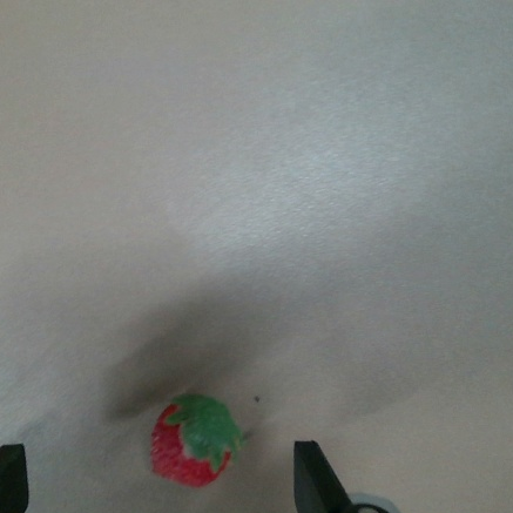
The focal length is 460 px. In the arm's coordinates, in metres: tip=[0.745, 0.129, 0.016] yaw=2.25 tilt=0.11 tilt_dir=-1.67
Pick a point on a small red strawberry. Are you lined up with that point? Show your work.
Small red strawberry: at (196, 437)
Going straight down, the gripper lands at: (160, 448)
Gap right in the picture: about 0.014 m
Gap up in the picture: about 0.006 m
Picture right, in the arm's axes = (cos(yaw), sin(yaw)) = (cos(2.25), sin(2.25)) = (-0.628, 0.778)
Picture up, in the arm's axes = (-sin(yaw), cos(yaw)) = (-0.778, -0.628)
Move = gap right * picture right + gap up * picture up = 0.014 * (-0.628, 0.778) + 0.006 * (-0.778, -0.628) = (-0.013, 0.007) m
New position = tip + move = (0.745, 0.129) + (-0.013, 0.007) = (0.732, 0.136) m
Distance to move = sqrt((-0.013)^2 + 0.007^2) = 0.015 m
Lined up (within 0.02 m)? 0.015 < 0.02, so yes
